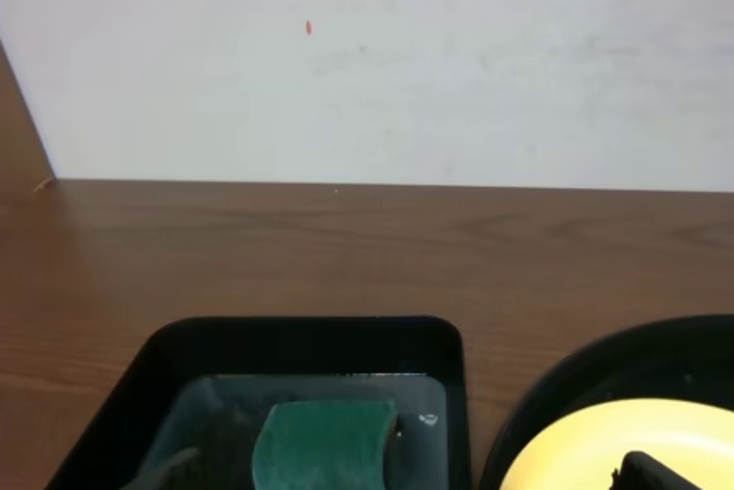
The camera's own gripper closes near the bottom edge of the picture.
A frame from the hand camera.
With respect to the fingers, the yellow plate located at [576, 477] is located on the right.
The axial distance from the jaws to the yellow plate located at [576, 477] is 13 cm.
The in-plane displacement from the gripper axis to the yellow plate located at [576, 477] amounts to 8 cm to the right and 13 cm down.
